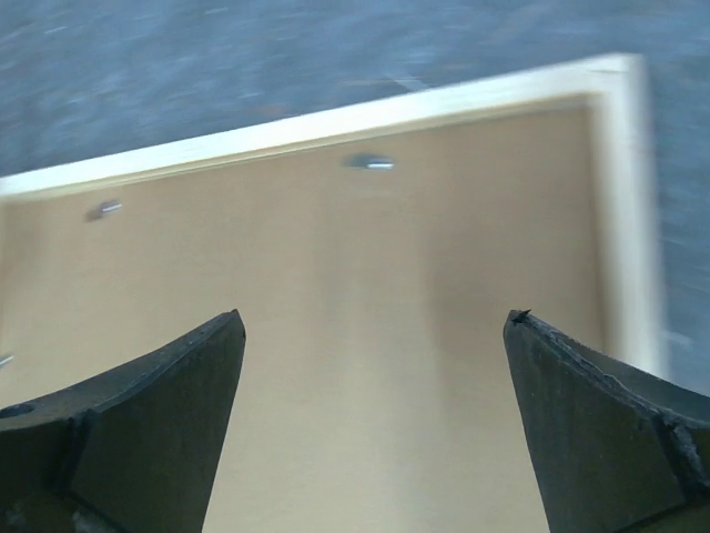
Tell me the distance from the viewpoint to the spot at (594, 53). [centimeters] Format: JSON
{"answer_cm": 21.3}
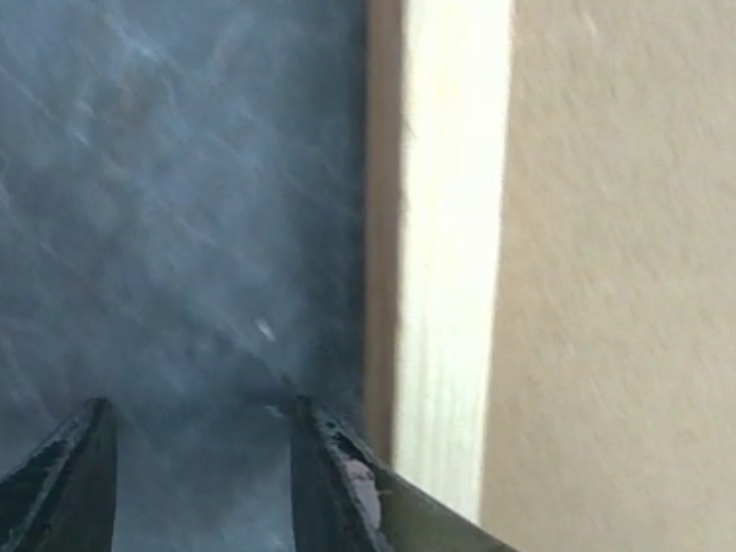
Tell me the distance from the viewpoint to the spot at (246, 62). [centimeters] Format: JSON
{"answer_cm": 13.1}
